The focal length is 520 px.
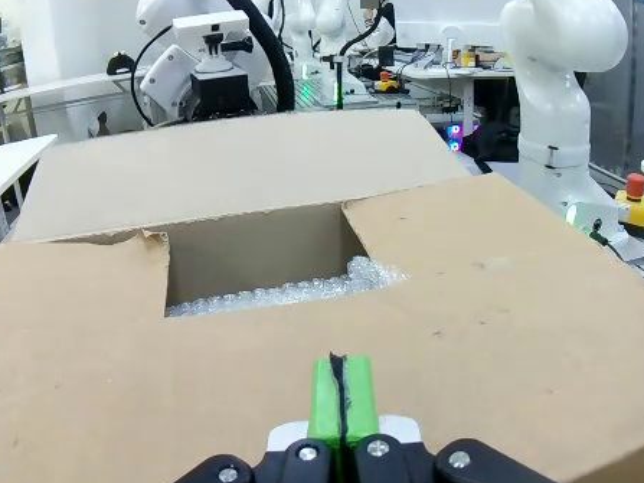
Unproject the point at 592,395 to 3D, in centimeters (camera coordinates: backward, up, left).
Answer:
(-16.1, -5.4, -9.6)

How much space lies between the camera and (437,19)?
223.9 cm

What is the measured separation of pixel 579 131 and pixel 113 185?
2.064 ft

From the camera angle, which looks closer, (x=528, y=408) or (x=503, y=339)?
(x=528, y=408)

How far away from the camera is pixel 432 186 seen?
359mm

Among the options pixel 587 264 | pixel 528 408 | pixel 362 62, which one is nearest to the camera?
pixel 528 408

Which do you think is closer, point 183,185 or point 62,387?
point 62,387

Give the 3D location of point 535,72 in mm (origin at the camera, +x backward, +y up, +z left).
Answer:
(-684, 242, -309)

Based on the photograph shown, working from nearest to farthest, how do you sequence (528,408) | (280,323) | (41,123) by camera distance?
(528,408) < (280,323) < (41,123)

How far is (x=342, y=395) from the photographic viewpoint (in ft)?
0.422

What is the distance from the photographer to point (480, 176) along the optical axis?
364 mm

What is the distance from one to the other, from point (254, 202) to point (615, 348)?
246 millimetres

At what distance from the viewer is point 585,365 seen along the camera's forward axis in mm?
176

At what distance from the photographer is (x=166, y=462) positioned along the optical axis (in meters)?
0.147

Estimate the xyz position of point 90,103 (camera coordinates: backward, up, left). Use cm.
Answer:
(-366.9, 107.4, 179.2)

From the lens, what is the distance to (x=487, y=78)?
2373 millimetres

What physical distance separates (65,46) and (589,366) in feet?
12.393

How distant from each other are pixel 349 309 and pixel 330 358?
78 mm

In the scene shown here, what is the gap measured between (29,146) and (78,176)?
980 millimetres

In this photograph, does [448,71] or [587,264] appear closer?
[587,264]

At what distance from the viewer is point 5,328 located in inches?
8.77

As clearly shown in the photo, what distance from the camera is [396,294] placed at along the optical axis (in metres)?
0.229

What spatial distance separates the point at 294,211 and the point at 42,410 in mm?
220
